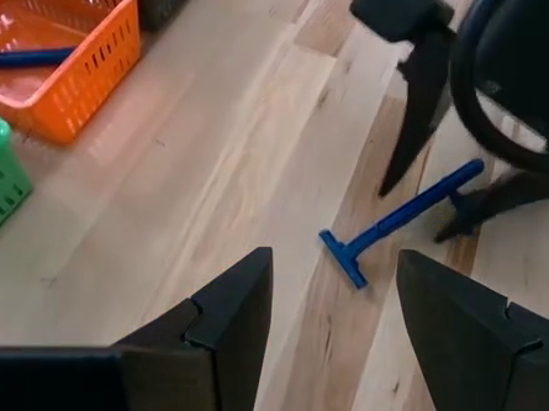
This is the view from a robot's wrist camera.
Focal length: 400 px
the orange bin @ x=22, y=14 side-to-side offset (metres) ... 0.227 to the left
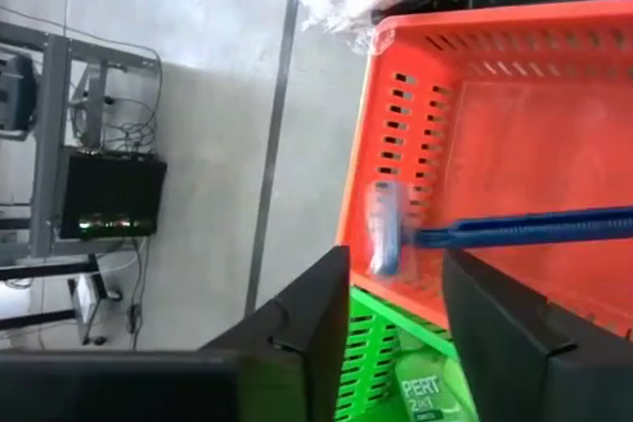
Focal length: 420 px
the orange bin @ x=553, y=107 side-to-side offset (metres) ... 0.070 to the right
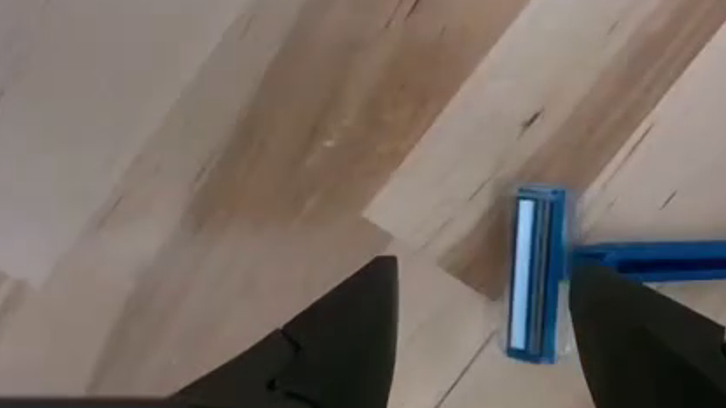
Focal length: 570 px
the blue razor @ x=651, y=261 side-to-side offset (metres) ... 0.047 to the right
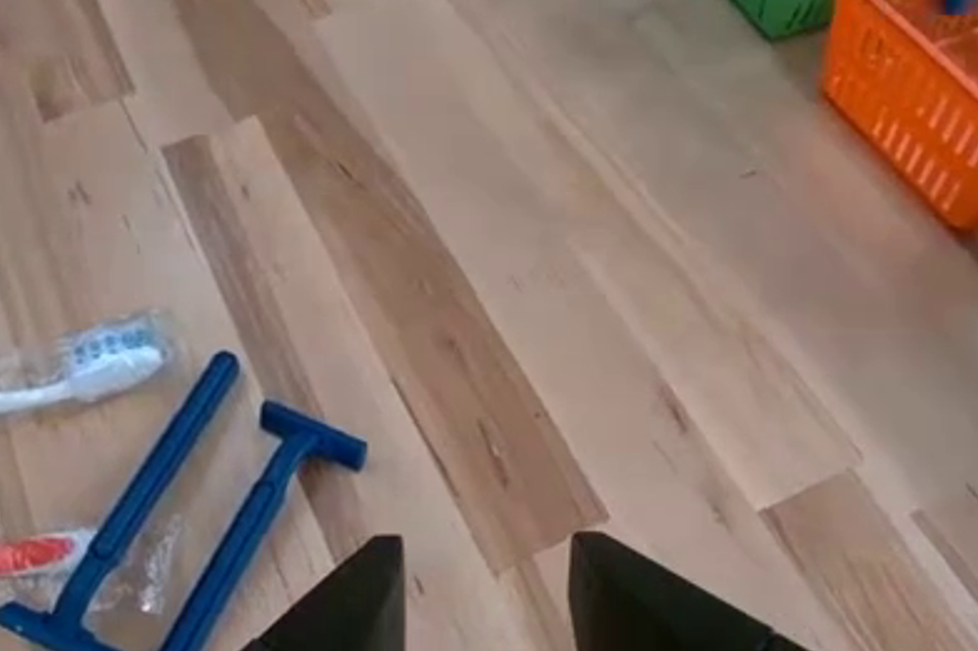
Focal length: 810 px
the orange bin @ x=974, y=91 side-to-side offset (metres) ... 0.176 to the right
